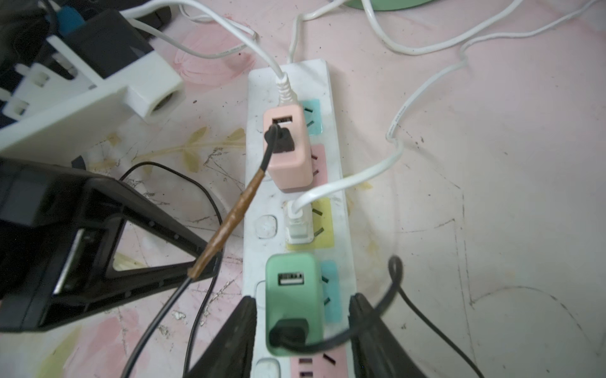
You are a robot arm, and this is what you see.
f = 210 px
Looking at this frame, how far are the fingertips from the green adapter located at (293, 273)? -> 16 mm
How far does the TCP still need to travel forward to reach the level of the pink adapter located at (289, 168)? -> 54 mm
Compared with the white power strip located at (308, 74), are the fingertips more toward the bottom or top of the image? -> Bottom
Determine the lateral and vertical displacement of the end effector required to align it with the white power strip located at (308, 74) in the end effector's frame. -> Right: 6 mm; up: 87 mm
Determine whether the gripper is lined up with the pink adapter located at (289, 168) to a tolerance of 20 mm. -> No
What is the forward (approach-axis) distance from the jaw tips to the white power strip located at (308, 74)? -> 168 mm
